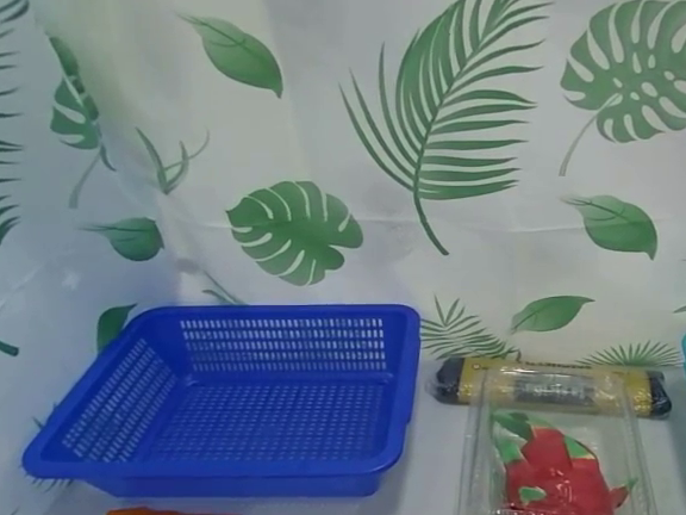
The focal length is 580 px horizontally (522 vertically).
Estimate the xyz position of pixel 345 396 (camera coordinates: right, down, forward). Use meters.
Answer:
(0.002, 0.193, 0.723)

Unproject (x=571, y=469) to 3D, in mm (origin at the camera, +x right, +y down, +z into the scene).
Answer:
(196, 206, 461)

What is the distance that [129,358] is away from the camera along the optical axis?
726mm

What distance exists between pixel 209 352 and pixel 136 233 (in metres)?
0.202

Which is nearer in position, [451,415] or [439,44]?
[439,44]

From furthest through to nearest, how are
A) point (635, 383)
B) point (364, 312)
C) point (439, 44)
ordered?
point (364, 312)
point (635, 383)
point (439, 44)

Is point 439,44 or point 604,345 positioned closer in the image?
point 439,44

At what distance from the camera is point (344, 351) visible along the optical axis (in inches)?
30.06

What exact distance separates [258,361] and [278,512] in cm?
24.3

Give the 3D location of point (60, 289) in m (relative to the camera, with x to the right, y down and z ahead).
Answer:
(-0.274, 0.039, 0.652)

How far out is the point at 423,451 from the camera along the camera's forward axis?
625 mm

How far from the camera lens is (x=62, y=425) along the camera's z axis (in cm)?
62.2

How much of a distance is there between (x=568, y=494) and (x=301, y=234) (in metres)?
0.415

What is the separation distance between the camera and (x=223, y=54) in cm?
56.5

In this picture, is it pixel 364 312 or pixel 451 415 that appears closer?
pixel 451 415

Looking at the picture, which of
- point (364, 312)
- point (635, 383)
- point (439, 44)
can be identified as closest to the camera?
point (439, 44)

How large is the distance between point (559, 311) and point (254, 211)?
0.365 meters

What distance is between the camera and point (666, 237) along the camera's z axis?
0.549 m

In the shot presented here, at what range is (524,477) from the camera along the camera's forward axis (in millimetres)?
475

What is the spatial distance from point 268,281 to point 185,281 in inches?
5.31

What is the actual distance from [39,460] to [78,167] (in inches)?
11.59

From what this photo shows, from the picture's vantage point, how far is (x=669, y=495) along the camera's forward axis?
0.510m

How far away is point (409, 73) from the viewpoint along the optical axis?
20.09 inches
